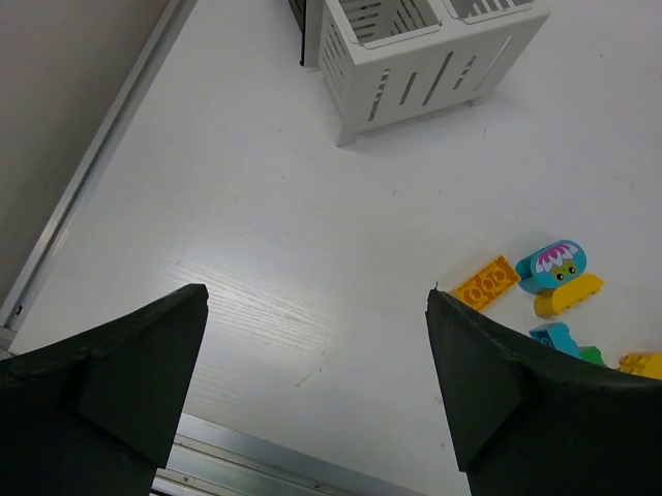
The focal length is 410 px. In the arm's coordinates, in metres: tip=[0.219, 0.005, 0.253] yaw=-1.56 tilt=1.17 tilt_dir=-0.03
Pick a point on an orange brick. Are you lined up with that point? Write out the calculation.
Orange brick: at (486, 283)
Spot straight below the gripper: (295, 340)
Error right in the picture ~ 0.186 m
Error up in the picture ~ 0.057 m
Picture right, in the arm's axes = (cos(yaw), sin(yaw)) = (cos(-1.56), sin(-1.56)) = (0.011, -1.000)
Picture up, in the arm's axes = (-sin(yaw), cos(yaw)) = (1.000, 0.011)
Move = error right * picture right + error up * picture up = 0.186 * (0.011, -1.000) + 0.057 * (1.000, 0.011) = (0.059, -0.185) m
New position = tip + move = (0.219, 0.005) + (0.059, -0.185) = (0.278, -0.180) m
Distance to move = sqrt(0.059**2 + (-0.185)**2) = 0.194 m
Lined up (within 0.02 m)? 0.194 >= 0.02, so no
